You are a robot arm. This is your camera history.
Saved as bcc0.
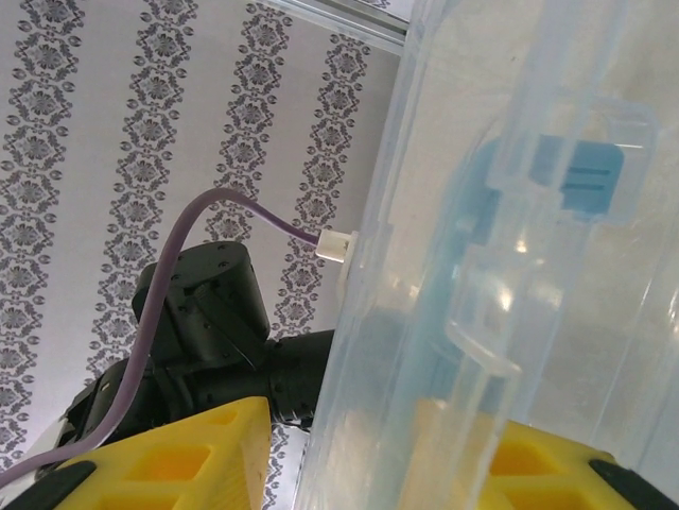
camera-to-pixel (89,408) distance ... 25.9 cm
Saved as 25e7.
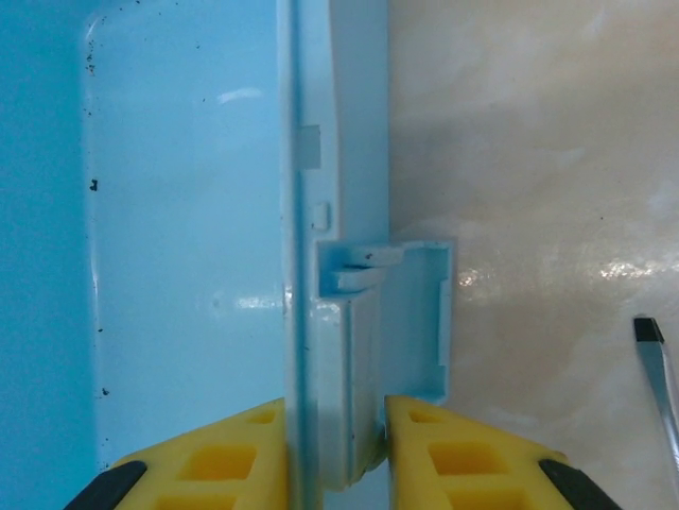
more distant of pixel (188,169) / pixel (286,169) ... Pixel (188,169)
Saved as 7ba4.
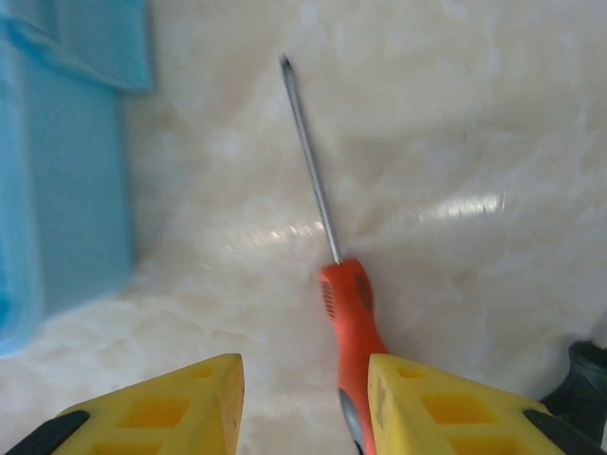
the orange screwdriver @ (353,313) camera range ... 16.3 cm
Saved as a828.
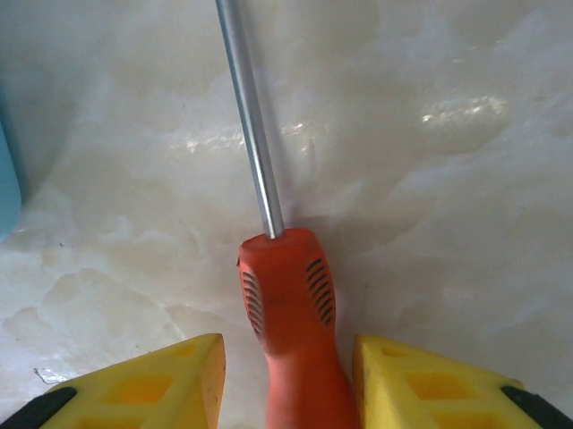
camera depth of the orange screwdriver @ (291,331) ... 8.5 cm
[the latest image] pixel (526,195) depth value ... 8.2 cm
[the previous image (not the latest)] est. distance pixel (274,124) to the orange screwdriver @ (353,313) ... 9.7 cm
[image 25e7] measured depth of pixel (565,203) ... 11.6 cm
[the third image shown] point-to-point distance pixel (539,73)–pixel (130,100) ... 19.7 cm
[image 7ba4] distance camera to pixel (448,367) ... 17.8 cm
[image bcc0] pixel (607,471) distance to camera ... 6.0 cm
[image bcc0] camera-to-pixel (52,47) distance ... 54.2 cm
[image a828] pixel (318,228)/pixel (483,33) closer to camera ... Pixel (483,33)
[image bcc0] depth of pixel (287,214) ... 67.9 cm
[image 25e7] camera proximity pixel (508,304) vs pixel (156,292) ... Pixel (508,304)
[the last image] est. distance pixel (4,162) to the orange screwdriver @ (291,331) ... 9.4 cm
